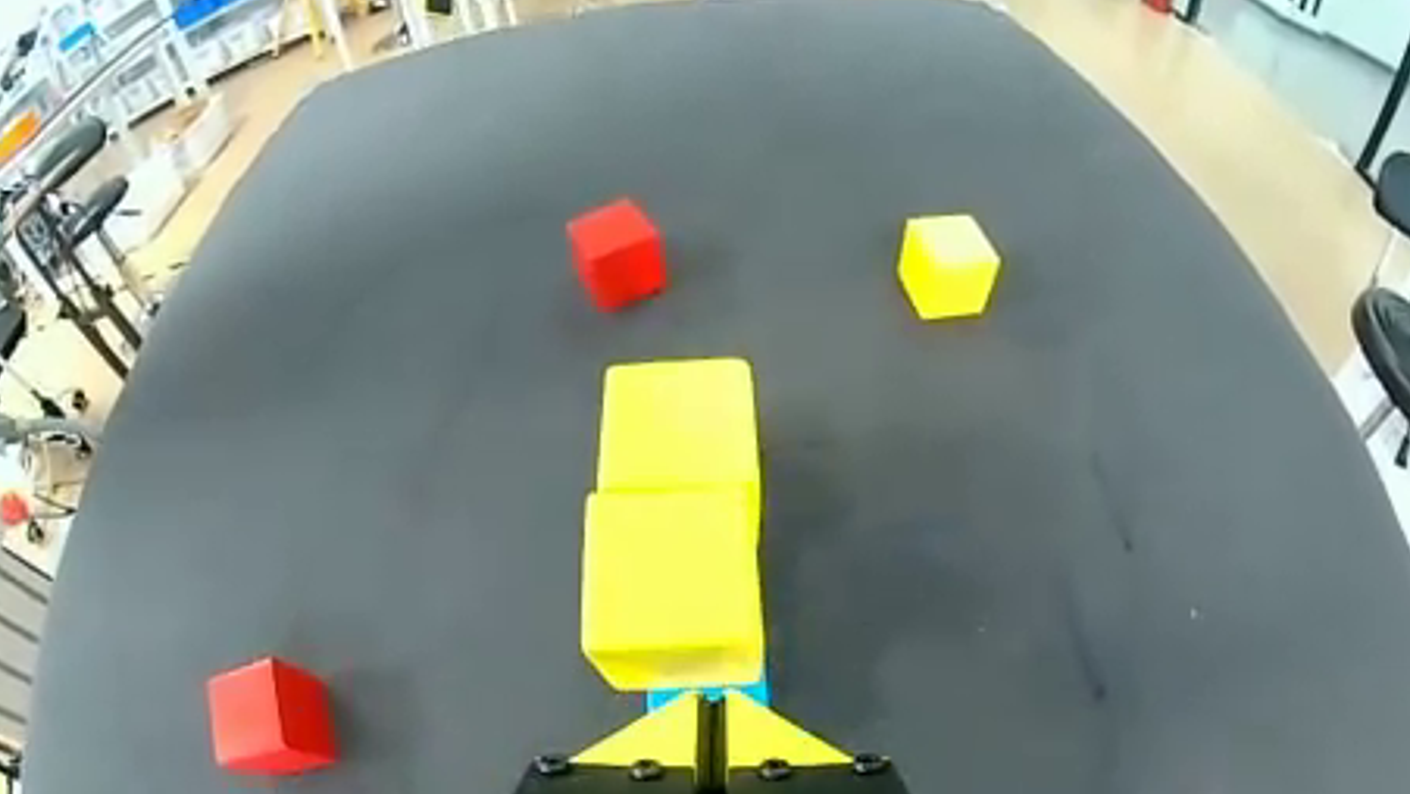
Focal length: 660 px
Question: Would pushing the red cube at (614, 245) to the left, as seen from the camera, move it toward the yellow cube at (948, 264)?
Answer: No

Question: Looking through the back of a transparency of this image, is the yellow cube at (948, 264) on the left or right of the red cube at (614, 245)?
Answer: Left

